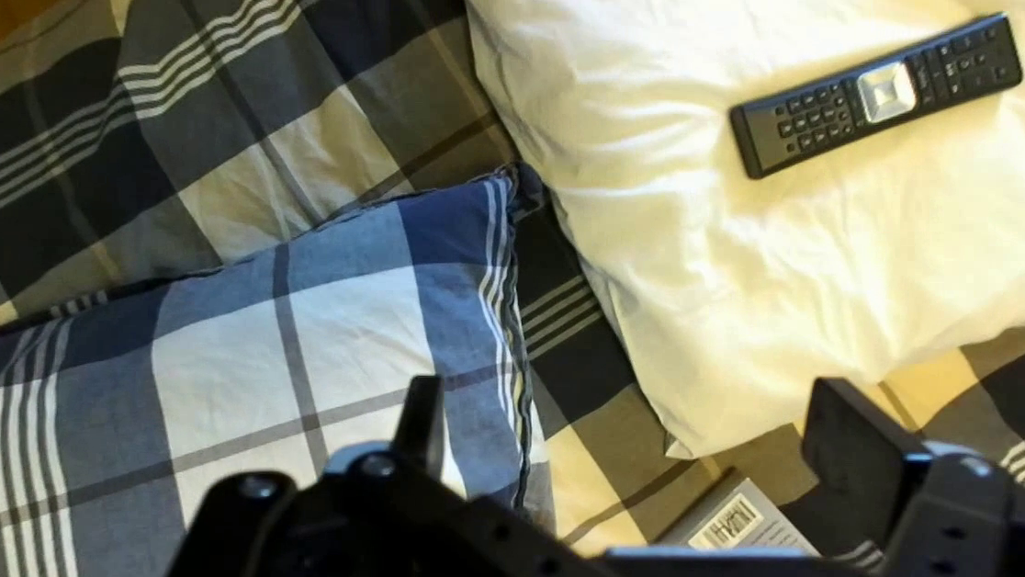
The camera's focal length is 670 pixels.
distance from the black remote at (x=960, y=66) to the pillow at (x=845, y=265) (inches) = 5.9
physical length of the black remote (inches) = 7.8
the black remote_width (inches) = 1.8
